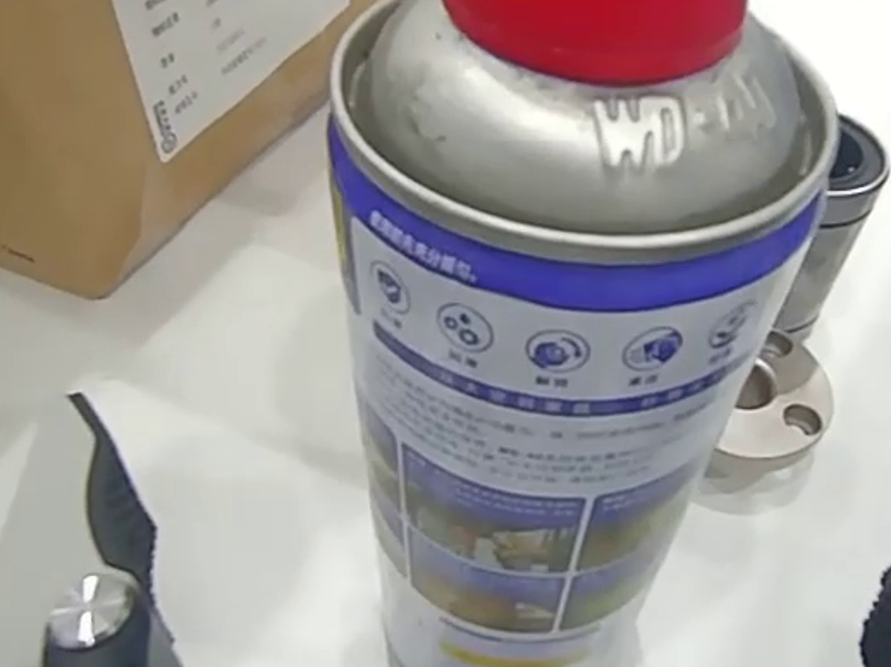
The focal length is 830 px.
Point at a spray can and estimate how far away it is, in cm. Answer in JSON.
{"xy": [582, 164], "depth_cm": 8.8}
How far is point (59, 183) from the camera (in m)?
0.250
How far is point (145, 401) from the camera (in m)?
0.258
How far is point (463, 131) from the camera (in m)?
0.089
